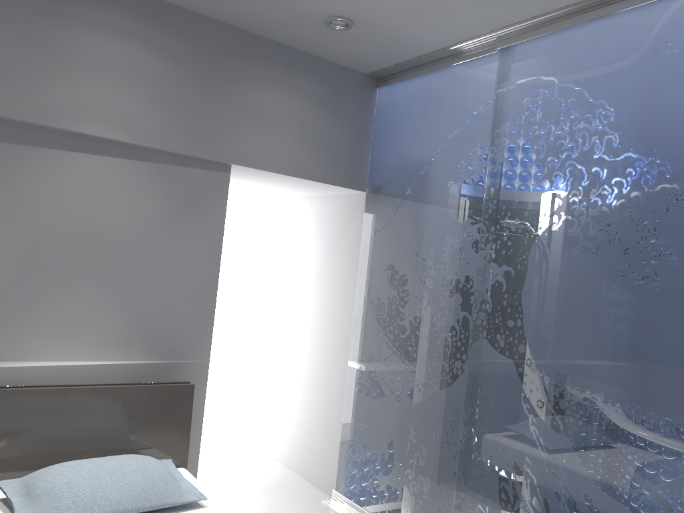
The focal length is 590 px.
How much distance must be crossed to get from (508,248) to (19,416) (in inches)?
91.5

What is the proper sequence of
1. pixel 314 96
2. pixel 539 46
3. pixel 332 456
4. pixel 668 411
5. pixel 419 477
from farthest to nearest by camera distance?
pixel 332 456, pixel 314 96, pixel 419 477, pixel 539 46, pixel 668 411

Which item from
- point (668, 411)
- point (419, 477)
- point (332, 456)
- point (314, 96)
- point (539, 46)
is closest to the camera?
point (668, 411)

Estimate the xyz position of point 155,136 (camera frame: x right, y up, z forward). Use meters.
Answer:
(-0.95, 0.61, 3.02)

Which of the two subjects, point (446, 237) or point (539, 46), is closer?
point (539, 46)

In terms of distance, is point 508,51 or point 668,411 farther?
point 508,51

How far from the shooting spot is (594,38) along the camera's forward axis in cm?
256

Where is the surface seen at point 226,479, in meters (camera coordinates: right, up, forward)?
(-0.78, -1.50, 3.97)

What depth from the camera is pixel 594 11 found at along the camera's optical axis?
2.57 m

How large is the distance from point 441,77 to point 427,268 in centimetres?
108

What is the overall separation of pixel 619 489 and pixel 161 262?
7.70ft

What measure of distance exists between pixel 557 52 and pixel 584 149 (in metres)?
0.51

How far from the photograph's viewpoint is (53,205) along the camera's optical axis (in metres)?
2.81

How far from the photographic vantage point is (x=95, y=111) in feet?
9.32

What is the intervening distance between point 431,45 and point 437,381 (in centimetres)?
182

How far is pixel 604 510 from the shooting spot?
2320mm

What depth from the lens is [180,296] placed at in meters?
3.18

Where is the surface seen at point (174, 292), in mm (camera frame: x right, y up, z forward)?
(-895, -194, 3157)

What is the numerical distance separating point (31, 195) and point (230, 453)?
8.43 ft

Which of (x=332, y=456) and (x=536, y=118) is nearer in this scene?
(x=536, y=118)

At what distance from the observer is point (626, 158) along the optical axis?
2387mm

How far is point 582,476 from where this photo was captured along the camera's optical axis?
241 centimetres

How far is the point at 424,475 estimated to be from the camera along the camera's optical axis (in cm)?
316
